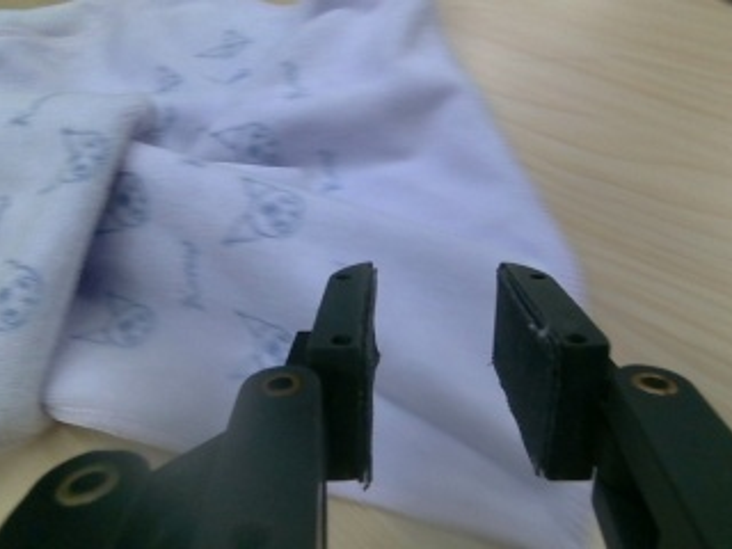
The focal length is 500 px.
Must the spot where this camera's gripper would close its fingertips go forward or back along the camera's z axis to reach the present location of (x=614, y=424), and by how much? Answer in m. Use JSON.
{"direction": "back", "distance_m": 0.046}

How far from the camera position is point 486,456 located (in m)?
0.16

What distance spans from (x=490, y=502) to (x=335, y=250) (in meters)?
0.10

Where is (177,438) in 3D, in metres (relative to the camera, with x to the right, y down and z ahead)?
(-0.059, 0.051, 0.159)

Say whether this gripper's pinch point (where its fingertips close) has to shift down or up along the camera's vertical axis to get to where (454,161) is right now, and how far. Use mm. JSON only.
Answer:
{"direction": "up", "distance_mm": 55}

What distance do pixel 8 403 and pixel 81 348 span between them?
26mm

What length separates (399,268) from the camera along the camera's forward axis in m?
0.18

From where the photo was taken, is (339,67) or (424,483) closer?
(424,483)

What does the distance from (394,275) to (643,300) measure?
93 mm

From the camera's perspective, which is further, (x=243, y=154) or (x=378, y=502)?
(x=243, y=154)

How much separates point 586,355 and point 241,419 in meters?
0.05

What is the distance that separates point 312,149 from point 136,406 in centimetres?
12.4

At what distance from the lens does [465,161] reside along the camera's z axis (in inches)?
8.35

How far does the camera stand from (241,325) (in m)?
0.18

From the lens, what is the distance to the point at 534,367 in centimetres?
7.7

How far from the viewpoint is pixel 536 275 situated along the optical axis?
9.3 cm

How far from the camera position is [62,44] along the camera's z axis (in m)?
0.31

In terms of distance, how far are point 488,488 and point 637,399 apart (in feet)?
0.34

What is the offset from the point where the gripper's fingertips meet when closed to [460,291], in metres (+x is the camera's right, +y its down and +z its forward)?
(0.019, 0.000, 0.064)

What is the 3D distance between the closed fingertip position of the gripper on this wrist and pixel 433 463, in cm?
7.3

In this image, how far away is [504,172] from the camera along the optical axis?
20.9 centimetres

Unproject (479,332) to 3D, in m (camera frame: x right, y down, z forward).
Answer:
(0.039, 0.020, 0.169)

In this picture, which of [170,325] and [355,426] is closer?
[355,426]

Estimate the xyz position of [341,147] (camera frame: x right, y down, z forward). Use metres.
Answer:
(-0.010, -0.057, 0.224)

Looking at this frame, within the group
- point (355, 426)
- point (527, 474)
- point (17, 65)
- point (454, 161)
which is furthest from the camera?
point (17, 65)

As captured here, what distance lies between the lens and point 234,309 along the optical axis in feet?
0.59

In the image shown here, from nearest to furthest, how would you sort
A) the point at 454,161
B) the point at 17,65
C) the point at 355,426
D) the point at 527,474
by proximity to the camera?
the point at 355,426 → the point at 527,474 → the point at 454,161 → the point at 17,65
